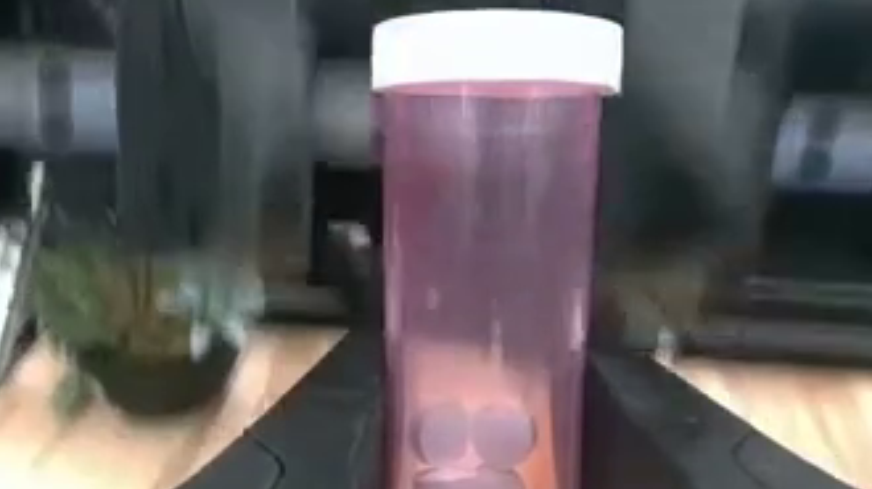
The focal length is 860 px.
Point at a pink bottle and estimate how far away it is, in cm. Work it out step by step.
Position in the image: (490, 77)
Edge pixels: (387, 318), (587, 318)
Size in the image = 587 - 387 = 200 px
Actual size ≈ 2.1 cm
Distance = focal length · actual size / size in the image = 860 · 2.1 / 200 = 9.0 cm
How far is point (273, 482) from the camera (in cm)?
6.6
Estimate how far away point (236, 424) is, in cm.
49.9
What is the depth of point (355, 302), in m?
0.593
